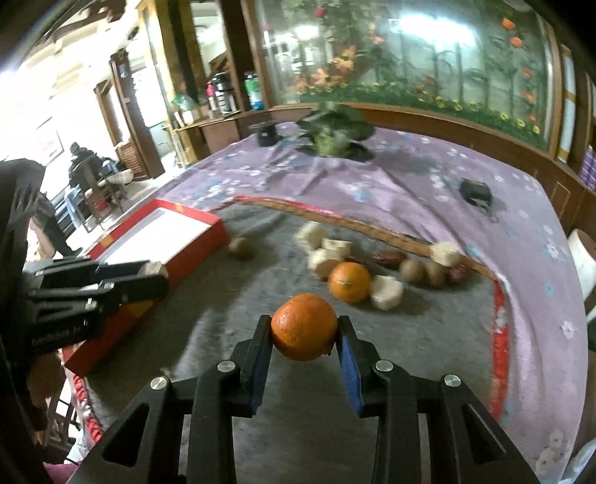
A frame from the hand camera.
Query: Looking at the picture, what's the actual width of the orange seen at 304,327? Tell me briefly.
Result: Best guess: 32 millimeters.
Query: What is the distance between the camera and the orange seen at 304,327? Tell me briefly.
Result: 101 millimeters or so.
